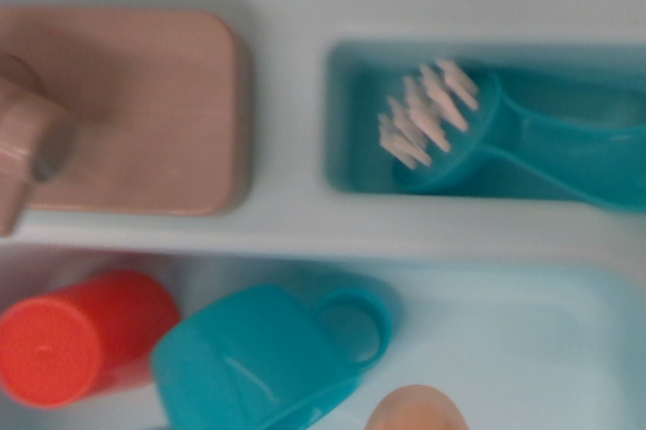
1. If this photo were flipped top to bottom, would the teal cup at (256,366) appear to the right or left of the red cup at (65,345)?
right
2. Suppose I flip the picture like a mirror. Where does the teal cup at (256,366) land relative to the red cup at (65,345): left or right?
left
